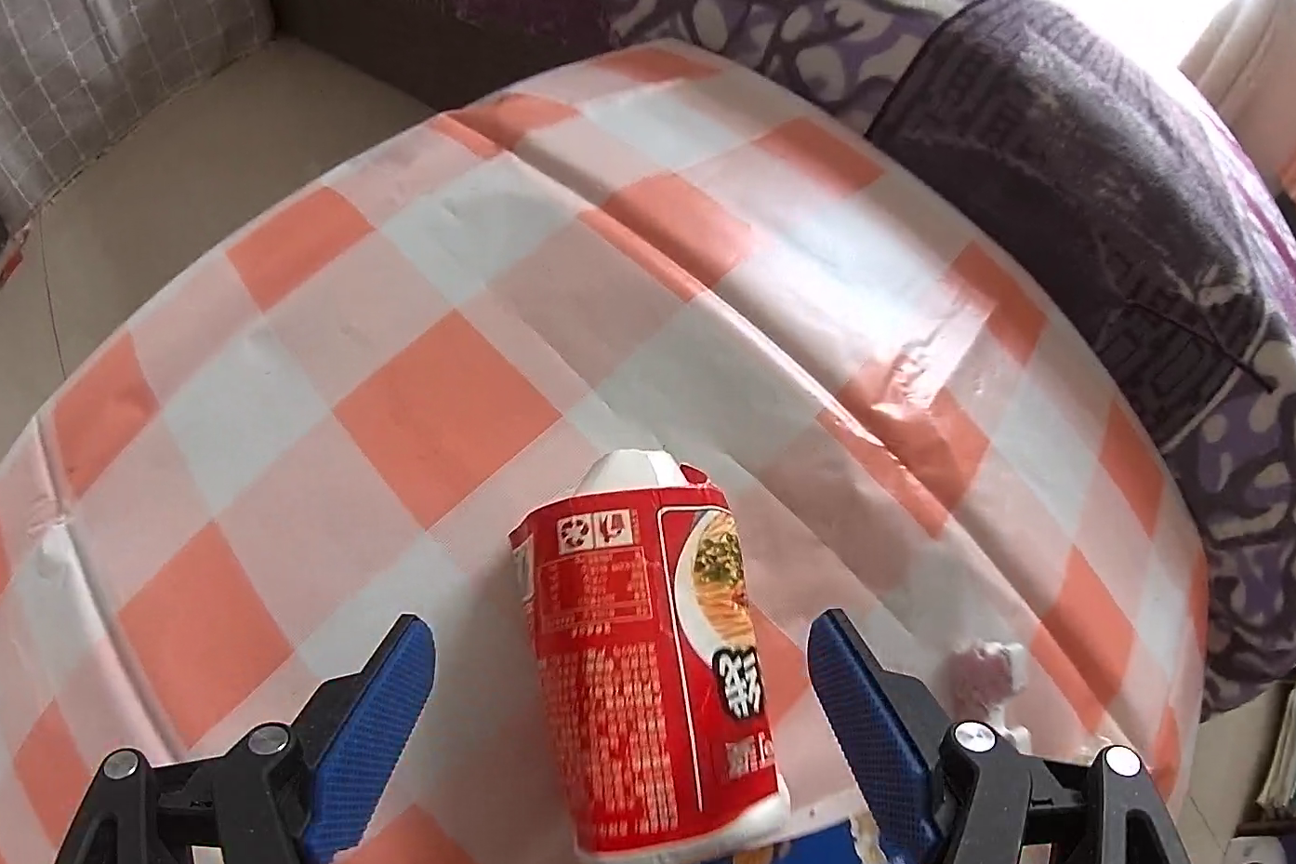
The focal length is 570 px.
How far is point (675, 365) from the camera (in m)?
0.18
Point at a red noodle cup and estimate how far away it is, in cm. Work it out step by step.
Pixel: (630, 570)
Edges: (541, 682), (755, 636)
Size in pixels = sqrt((755 - 541)**2 + (682 - 636)**2) = 219 px
Real size ~ 5.0 cm
Distance from the camera = focal length * real size / size in pixels = 570 * 5.0 / 219 = 13.0 cm
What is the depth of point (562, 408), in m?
0.18
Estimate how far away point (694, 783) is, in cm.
10.8
